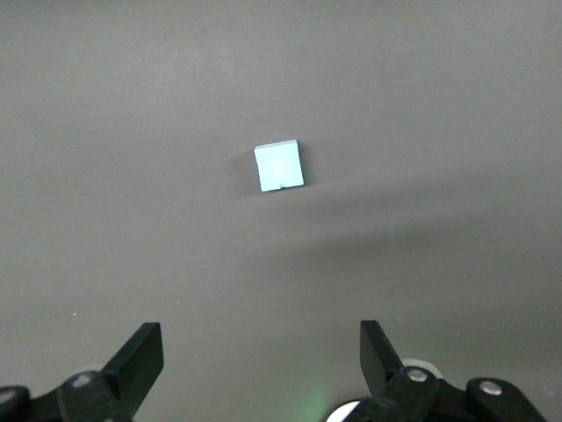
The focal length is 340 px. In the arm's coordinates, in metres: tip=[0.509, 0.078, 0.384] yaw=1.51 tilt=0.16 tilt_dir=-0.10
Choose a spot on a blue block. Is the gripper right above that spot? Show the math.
Blue block: at (277, 158)
Going straight down, the gripper lands at: (278, 194)
Gap right in the picture: about 0.001 m
Gap up in the picture: about 0.061 m
Picture right, in the arm's axes = (cos(yaw), sin(yaw)) = (cos(1.51), sin(1.51)) = (0.061, 0.998)
Picture up, in the arm's axes = (-sin(yaw), cos(yaw)) = (-0.998, 0.061)
Move = gap right * picture right + gap up * picture up = 0.001 * (0.061, 0.998) + 0.061 * (-0.998, 0.061) = (-0.061, 0.005) m
Target = tip + move = (0.509, 0.078) + (-0.061, 0.005) = (0.448, 0.083) m
Distance to move = sqrt((-0.061)^2 + 0.005^2) = 0.061 m
Lined up (within 0.02 m)? 0.061 >= 0.02, so no
